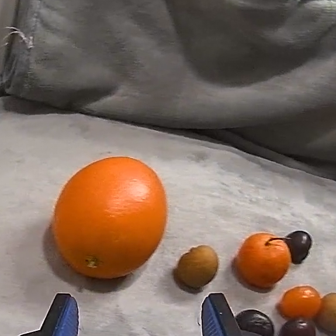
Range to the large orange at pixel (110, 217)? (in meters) It's roughly 0.178 m from the lens.
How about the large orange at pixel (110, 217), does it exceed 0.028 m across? Yes
